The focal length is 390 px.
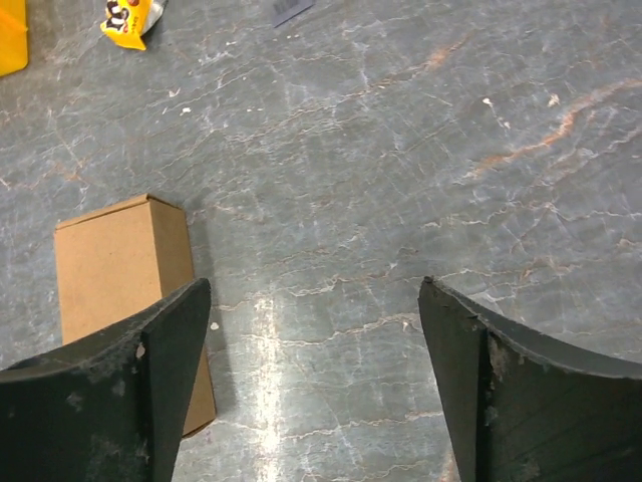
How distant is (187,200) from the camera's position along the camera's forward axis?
0.355 metres

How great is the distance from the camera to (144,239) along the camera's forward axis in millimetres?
298

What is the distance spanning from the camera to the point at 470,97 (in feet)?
1.027

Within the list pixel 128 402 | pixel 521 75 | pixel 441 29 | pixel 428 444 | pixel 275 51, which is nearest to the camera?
pixel 128 402

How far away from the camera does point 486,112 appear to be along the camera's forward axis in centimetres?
30.9

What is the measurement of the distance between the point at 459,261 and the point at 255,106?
222mm

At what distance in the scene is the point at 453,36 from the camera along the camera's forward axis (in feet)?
1.063

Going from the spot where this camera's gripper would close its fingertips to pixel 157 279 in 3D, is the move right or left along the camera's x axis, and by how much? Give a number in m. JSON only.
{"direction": "left", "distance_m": 0.118}

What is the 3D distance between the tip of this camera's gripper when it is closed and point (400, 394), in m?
0.182

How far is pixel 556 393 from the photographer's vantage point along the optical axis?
0.066 meters

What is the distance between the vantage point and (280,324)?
0.319m

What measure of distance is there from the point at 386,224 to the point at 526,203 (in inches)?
4.12

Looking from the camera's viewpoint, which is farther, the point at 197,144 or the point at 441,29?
the point at 197,144

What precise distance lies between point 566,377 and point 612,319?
10.36 inches

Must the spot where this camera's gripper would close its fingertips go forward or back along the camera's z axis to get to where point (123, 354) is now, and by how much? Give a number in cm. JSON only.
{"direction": "back", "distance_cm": 6.5}

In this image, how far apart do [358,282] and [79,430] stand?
9.95 inches

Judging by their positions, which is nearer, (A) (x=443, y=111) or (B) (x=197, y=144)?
(A) (x=443, y=111)

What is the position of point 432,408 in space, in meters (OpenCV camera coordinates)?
(0.083, 0.122, 0.285)

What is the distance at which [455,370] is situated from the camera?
0.373 feet

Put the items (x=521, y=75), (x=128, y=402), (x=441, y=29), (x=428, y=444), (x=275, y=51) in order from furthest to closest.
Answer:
(x=275, y=51), (x=441, y=29), (x=521, y=75), (x=428, y=444), (x=128, y=402)

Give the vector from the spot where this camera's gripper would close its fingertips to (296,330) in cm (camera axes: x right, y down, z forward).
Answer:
(-1.6, 5.3, 16.6)

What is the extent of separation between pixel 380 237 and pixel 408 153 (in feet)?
0.238

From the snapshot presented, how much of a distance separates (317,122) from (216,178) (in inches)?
4.06

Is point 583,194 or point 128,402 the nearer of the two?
point 128,402

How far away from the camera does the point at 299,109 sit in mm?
345

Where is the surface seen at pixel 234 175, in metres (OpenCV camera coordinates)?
(-0.076, -0.059, 0.349)

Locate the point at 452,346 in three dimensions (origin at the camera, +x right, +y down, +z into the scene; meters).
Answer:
(0.039, 0.031, 0.115)
